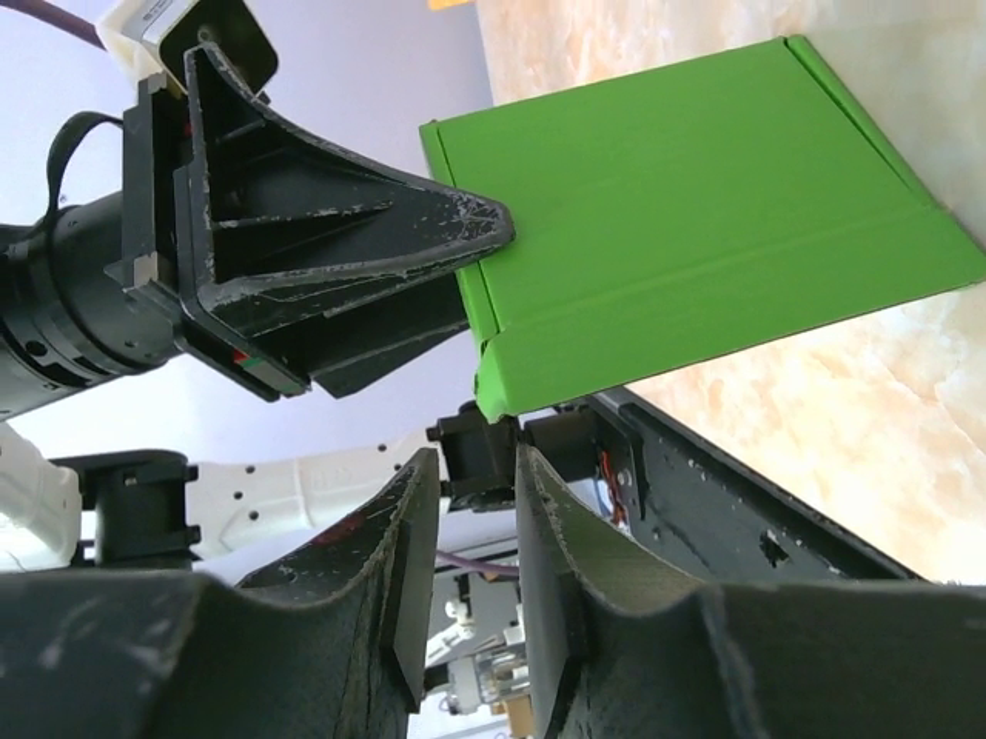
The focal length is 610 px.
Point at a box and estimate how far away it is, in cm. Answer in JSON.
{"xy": [710, 207], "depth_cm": 16.4}
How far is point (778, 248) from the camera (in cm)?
15.6
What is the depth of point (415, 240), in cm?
16.5
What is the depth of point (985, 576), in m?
0.172
